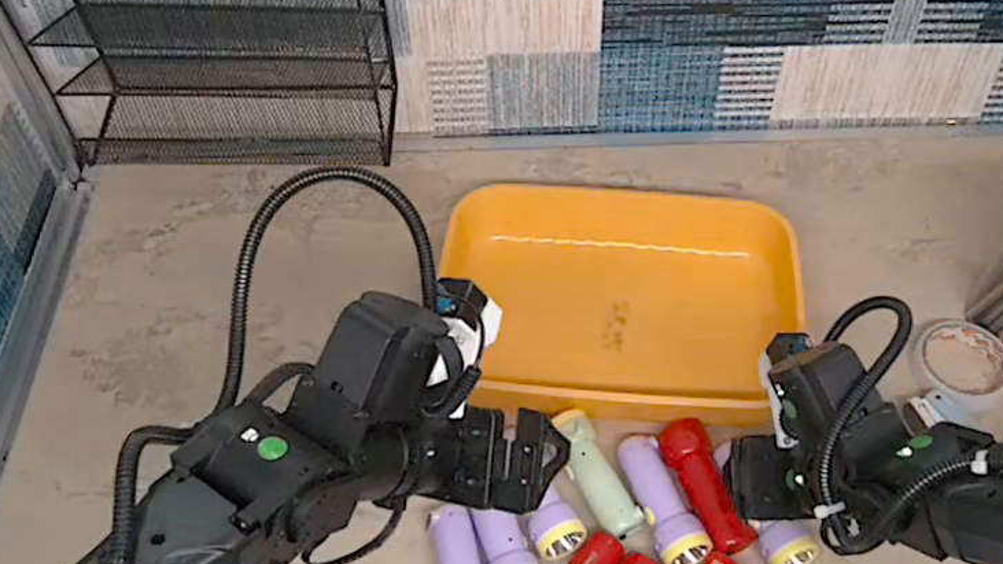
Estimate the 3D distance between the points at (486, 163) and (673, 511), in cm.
48.9
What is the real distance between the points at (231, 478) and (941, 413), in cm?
68.8
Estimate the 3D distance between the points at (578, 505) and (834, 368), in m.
0.30
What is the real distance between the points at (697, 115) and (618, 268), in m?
0.24
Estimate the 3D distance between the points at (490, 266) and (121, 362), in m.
0.39
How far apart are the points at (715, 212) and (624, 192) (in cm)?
13.3
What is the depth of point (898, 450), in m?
0.68
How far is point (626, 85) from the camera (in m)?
1.22
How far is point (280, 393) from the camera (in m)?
0.61
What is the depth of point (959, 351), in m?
1.03
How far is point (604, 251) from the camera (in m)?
1.12
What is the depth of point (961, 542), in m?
0.62
